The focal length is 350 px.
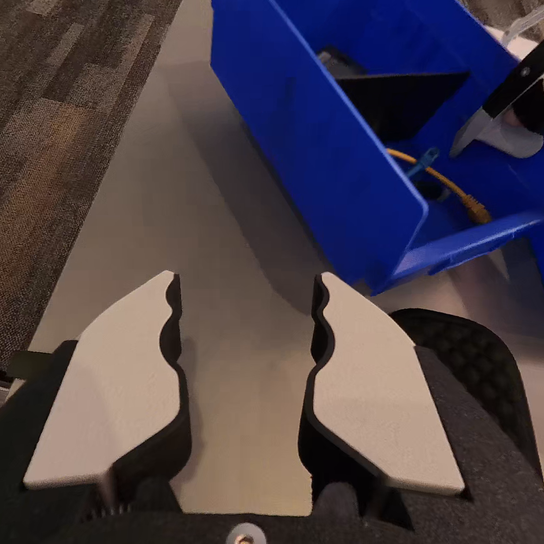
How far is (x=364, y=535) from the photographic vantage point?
0.049 metres

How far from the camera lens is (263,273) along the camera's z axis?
0.309 metres

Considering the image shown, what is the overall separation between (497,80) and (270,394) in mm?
333

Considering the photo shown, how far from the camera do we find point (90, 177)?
118.5cm

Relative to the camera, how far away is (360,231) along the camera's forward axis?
236 millimetres

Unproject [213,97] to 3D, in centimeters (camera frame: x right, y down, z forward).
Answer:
(-6.7, -19.1, 40.6)

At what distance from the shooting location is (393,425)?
2.78 inches

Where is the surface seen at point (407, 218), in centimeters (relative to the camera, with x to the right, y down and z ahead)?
(7.2, -2.7, 19.8)

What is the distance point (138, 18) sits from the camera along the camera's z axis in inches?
66.12

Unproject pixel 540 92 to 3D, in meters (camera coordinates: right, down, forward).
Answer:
(0.200, -0.132, 0.291)

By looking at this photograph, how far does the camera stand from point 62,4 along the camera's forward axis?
161.5cm

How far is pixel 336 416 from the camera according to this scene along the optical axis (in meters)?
0.072

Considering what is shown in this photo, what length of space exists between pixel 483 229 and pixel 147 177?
11.22 inches

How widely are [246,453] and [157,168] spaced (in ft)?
0.861

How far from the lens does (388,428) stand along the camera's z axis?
7.0 centimetres
